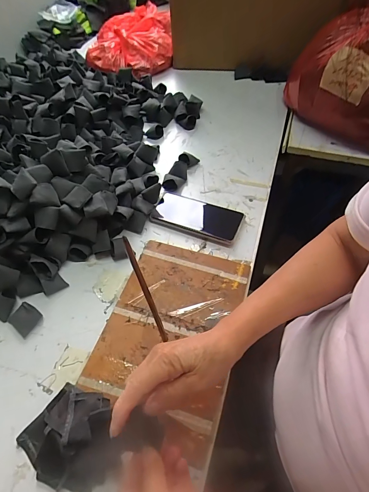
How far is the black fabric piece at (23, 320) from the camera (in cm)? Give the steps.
Edge pixels: (35, 307), (15, 329)
Real size parallel to the image plane ≈ 4.4 cm
Apparent size = √((35 − 15)² + (329 − 307)²) = 30 px
Focal length ≈ 300 px
Distance from the camera = focal length × real size ÷ apparent size = 300 × 4.4 ÷ 30 = 44.0 cm
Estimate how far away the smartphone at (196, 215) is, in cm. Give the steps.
Edge pixels: (155, 206), (238, 230)
Real size parallel to the image plane ≈ 15.8 cm
Apparent size = √((238 − 155)² + (230 − 206)²) = 86 px
Distance from the camera = focal length × real size ÷ apparent size = 300 × 15.8 ÷ 86 = 55.1 cm
